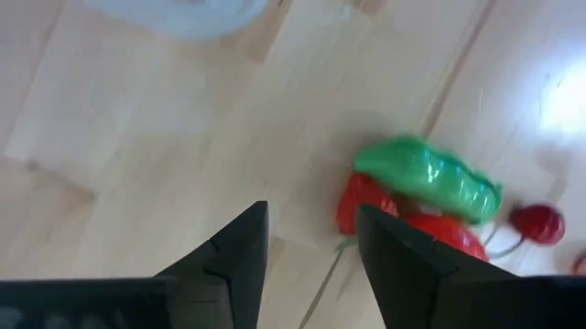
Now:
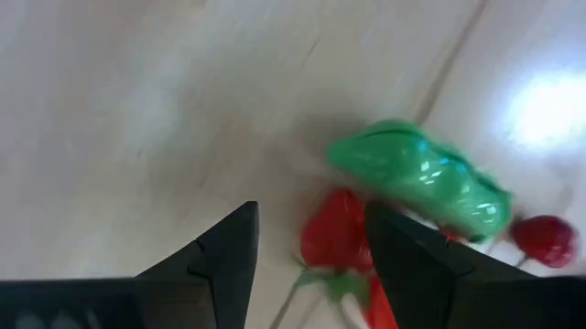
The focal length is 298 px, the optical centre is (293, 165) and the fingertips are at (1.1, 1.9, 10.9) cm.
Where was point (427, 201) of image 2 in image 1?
[432, 194]
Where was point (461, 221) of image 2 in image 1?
[460, 209]
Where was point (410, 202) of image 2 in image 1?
[420, 194]
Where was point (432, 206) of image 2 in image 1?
[436, 198]
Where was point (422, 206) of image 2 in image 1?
[428, 197]
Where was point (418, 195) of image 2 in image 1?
[426, 190]
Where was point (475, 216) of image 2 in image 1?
[472, 205]
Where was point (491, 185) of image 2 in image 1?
[484, 181]
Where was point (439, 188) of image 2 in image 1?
[441, 185]
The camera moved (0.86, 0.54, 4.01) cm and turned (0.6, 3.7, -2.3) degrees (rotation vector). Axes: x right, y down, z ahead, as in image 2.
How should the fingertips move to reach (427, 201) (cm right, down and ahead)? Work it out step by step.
Same point in image 1: (432, 194)
Lens distortion: small
Without the rotation = (432, 194) rotated by (-0.6, -3.7, 2.3) degrees = (408, 201)
Shift in x = 408 - 427 = -19 px
Pixels from centre = 408 - 293 = 115 px
Depth = (focal length × move right - pixels from centre × move ahead) / shift = (298 × 0.86 - 115 × 4.01) / (-19) = (256.28 - 461.15) / (-19) = -204.87 / (-19) = 10.8 cm
Right of the camera = (x - centre x) × depth / focal length = (427 - 293) × 10.8 / 298 = 4.9 cm
Down from the camera = (y - centre y) × depth / focal length = (201 - 165) × 10.8 / 298 = 1.3 cm
Offset = (right, down, depth) - fingertips = (4.9, 1.3, 10.8) - (1.1, 1.9, 10.9) = (3.8, -0.6, -0.1) cm
Between the fingers? maybe
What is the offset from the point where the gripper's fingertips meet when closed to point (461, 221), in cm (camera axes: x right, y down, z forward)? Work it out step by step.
Same point in image 1: (460, 209)
Lens distortion: small
Without the rotation = (460, 209) rotated by (-0.6, -3.7, 2.3) degrees = (434, 217)
Shift in x = 434 - 461 = -27 px
Pixels from centre = 434 - 293 = 141 px
Depth = (focal length × move right - pixels from centre × move ahead) / shift = (298 × 0.86 - 141 × 4.01) / (-27) = (256.28 - 565.41) / (-27) = -309.13 / (-27) = 11.4 cm
Right of the camera = (x - centre x) × depth / focal length = (461 - 293) × 11.4 / 298 = 6.4 cm
Down from the camera = (y - centre y) × depth / focal length = (221 - 165) × 11.4 / 298 = 2.1 cm
Offset = (right, down, depth) - fingertips = (6.4, 2.1, 11.4) - (1.1, 1.9, 10.9) = (5.3, 0.2, 0.5) cm
Between the fingers? no
